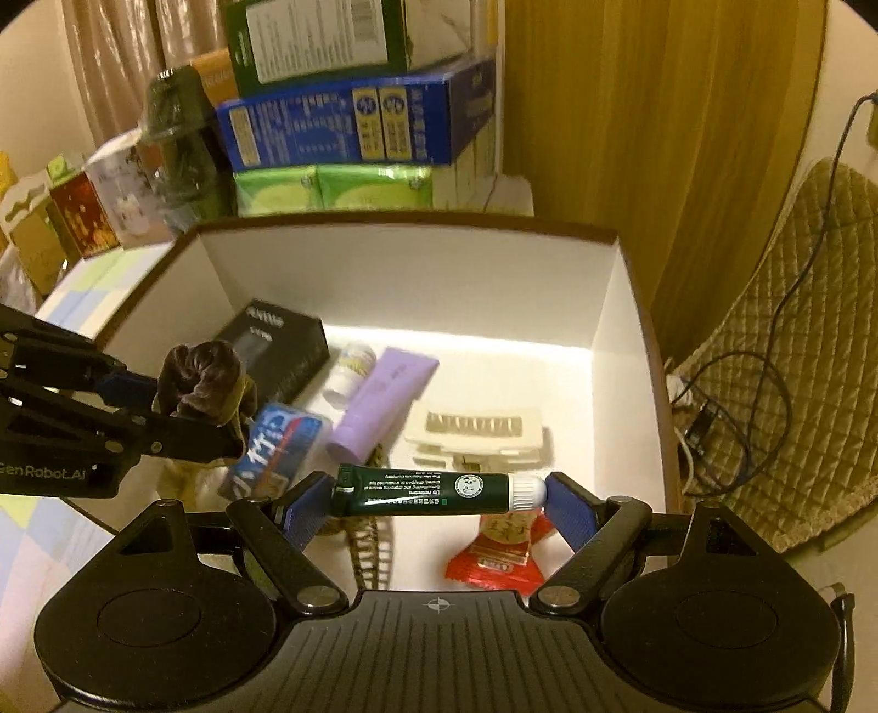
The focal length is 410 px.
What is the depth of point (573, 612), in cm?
5.4
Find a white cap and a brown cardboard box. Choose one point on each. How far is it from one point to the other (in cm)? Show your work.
White cap: pixel (525, 488), depth ≈ 13.3 cm
Brown cardboard box: pixel (214, 65), depth ≈ 33.8 cm
Gap across the image ≈ 52.2 cm
Depth gap = 33.8 - 13.3 = 20.5 cm
Total distance = √(gap across the image² + depth gap²) = √(52.2² + 20.5²) = 56.1 cm
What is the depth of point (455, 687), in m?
0.040
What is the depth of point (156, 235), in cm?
50.4
